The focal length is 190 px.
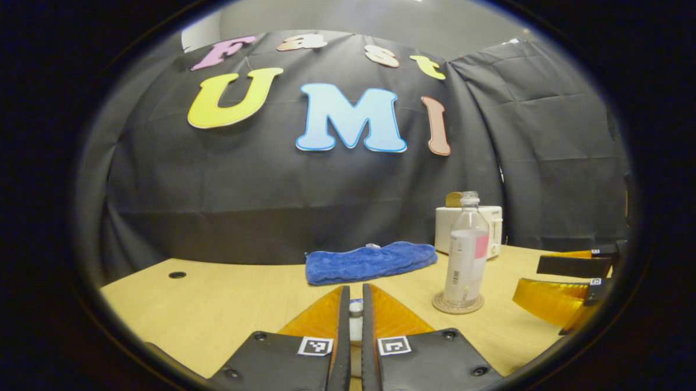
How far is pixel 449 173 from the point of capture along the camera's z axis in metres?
0.704

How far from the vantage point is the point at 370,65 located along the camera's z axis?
650 millimetres

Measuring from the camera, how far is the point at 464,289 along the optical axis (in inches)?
8.33

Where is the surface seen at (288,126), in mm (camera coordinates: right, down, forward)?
(-190, -252, 540)

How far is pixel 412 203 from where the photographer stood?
641mm

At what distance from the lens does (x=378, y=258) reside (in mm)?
494

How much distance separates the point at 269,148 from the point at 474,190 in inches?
34.18

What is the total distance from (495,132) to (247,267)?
4.164 feet

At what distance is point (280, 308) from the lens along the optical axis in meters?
0.261

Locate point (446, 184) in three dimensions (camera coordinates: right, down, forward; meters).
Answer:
(0.406, -0.054, 0.693)

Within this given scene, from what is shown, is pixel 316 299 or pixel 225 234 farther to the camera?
pixel 225 234

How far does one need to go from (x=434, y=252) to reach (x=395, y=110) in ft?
1.945

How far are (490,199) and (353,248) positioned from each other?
0.729m

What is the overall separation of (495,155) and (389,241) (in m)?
0.782

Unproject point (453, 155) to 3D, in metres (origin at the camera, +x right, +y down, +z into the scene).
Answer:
(0.469, -0.208, 0.723)

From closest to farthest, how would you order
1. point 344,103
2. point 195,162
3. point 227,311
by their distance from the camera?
1. point 227,311
2. point 195,162
3. point 344,103

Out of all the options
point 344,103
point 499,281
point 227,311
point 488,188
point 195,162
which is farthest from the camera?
point 488,188

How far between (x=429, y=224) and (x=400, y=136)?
1.285 ft

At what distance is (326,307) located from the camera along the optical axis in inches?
3.88

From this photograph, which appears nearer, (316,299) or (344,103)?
(316,299)

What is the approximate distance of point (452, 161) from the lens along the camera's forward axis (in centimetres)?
71.6

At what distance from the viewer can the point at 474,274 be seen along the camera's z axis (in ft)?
0.686

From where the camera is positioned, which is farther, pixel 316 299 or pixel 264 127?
pixel 264 127
